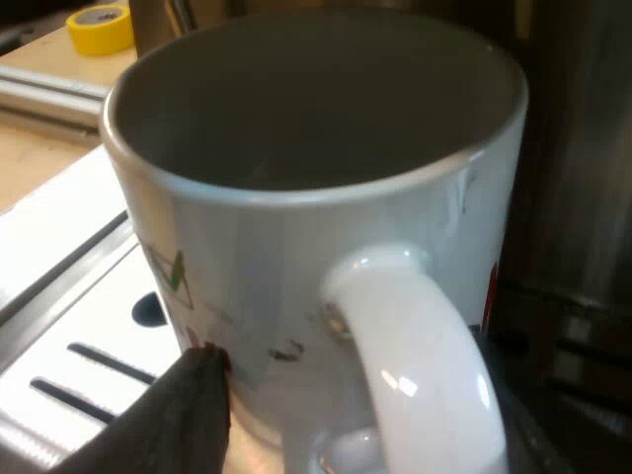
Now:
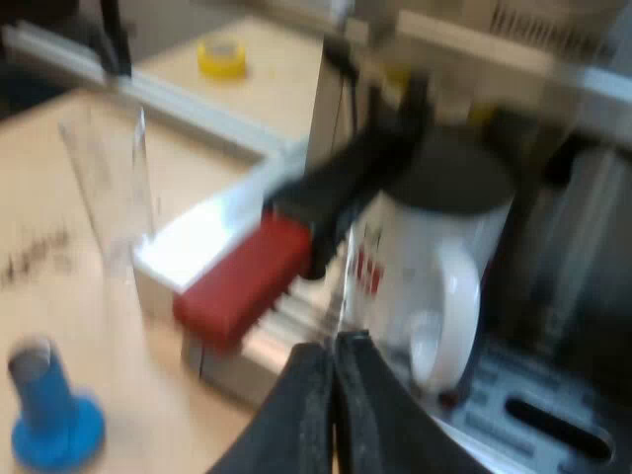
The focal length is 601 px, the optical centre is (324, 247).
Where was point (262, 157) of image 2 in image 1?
hidden
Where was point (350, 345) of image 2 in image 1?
on the gripper
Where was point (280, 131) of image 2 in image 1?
hidden
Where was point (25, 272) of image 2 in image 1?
out of view
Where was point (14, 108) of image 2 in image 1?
out of view
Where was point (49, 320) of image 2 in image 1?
out of view
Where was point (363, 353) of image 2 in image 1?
on the gripper
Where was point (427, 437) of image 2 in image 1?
on the gripper
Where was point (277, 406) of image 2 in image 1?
on the gripper
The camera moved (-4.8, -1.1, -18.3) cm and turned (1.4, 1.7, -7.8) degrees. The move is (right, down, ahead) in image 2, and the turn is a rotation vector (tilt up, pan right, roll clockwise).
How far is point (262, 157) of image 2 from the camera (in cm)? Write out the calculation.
Match in image 1: hidden, so can't triangulate
Depth by eye: about 62.1 cm
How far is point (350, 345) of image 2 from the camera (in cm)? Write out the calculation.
Match in image 1: it moves with the camera, so can't triangulate
Depth by eye: about 10.0 cm
